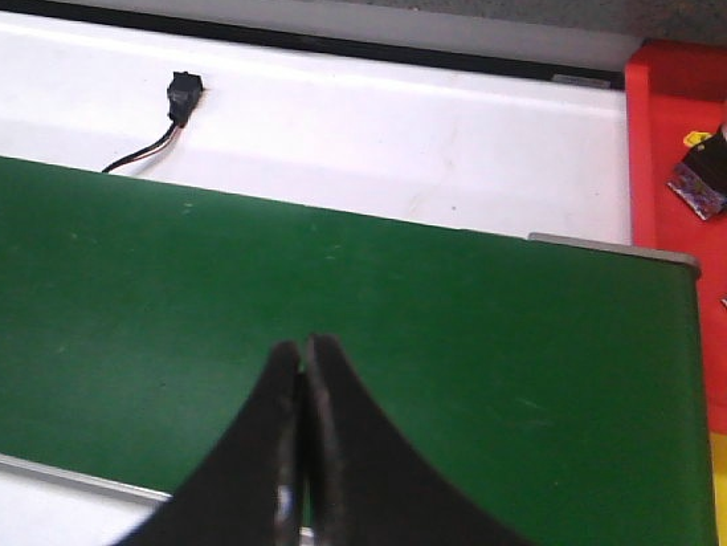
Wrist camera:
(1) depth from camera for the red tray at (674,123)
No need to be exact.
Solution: 0.43 meters
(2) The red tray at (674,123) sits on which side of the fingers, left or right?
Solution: right
